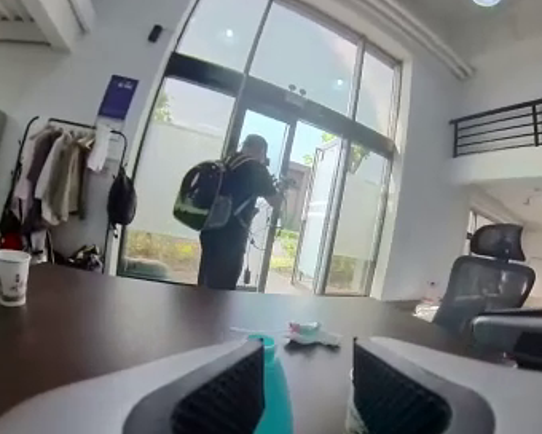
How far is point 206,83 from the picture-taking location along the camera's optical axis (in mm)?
2589

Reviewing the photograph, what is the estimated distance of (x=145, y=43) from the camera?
2.12 m

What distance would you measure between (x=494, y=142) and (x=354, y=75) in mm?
2511

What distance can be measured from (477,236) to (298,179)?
2.41 meters

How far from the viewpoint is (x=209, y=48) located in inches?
101.91

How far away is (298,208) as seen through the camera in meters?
3.24

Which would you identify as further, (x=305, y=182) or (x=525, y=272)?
(x=305, y=182)

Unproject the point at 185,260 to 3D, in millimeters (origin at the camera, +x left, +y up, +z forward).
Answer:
(961, -488, 2647)

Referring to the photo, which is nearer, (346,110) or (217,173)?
(217,173)

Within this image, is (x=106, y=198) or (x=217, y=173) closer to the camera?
(x=217, y=173)

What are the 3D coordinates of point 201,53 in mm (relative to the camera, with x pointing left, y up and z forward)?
(879, 1956, 2567)

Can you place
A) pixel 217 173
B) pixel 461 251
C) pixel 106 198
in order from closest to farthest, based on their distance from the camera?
pixel 217 173 < pixel 106 198 < pixel 461 251

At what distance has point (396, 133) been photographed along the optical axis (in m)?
3.35

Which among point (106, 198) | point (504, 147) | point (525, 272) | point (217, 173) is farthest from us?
point (504, 147)

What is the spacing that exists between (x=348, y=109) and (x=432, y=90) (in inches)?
71.05

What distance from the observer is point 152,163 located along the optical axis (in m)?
2.49

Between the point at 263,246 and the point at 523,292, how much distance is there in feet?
8.25

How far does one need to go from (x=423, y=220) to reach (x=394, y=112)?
5.971 feet

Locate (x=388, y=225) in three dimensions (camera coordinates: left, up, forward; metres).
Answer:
(-1.690, -0.128, 3.218)

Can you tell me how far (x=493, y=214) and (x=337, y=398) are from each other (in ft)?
20.04

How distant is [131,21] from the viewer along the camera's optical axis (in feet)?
6.69

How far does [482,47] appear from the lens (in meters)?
2.88

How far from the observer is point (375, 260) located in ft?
10.90
